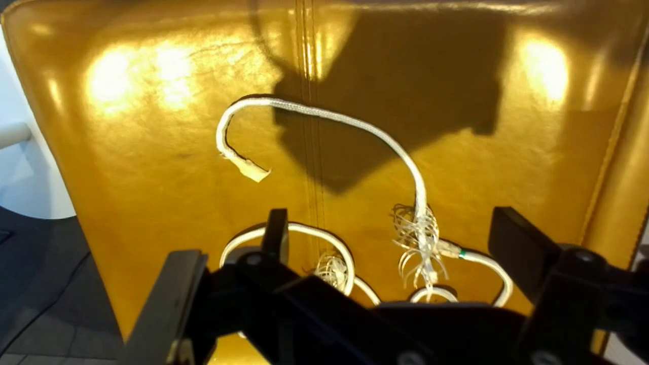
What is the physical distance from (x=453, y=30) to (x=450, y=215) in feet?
0.480

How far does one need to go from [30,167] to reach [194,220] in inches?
41.57

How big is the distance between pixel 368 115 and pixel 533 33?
127 millimetres

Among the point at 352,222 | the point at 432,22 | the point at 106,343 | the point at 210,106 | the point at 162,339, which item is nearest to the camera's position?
the point at 162,339

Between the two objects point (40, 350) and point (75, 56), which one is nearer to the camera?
point (75, 56)

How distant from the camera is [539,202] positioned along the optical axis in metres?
0.302

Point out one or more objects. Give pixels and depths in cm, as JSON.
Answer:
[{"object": "seat", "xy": [162, 197], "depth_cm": 33.1}]

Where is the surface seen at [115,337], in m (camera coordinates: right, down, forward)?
(-0.750, 0.559, 1.342)

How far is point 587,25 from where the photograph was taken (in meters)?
0.255

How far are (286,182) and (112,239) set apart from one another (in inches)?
6.94

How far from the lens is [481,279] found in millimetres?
331

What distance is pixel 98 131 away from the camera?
1.017 feet

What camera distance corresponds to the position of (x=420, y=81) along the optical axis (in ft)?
0.915

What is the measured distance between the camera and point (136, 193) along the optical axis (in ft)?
1.083

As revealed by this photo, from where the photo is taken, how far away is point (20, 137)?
101.8cm

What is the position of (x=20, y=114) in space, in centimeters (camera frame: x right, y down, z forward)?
(-81.5, -18.4, 100.0)

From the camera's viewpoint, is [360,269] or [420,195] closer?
[420,195]

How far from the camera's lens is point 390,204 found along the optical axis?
12.54 inches
